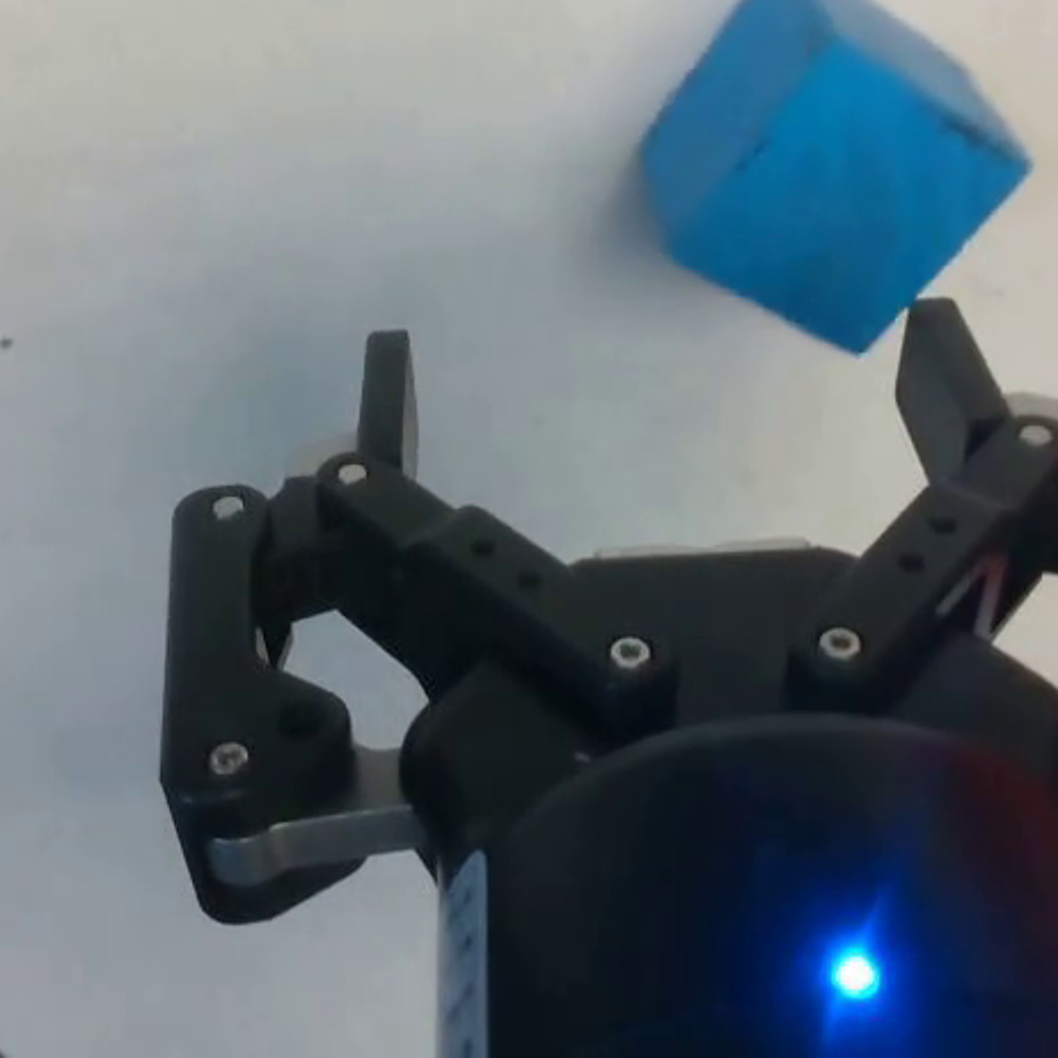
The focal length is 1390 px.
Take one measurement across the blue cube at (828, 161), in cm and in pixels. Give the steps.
Physical size: about 6.3 cm
Endpoints: (733, 291), (920, 37)
Size in the image = sqrt((920 - 733)^2 + (291 - 37)^2) = 315 px
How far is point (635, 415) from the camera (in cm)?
35.0
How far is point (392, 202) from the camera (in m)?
0.31
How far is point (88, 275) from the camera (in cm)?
32.4
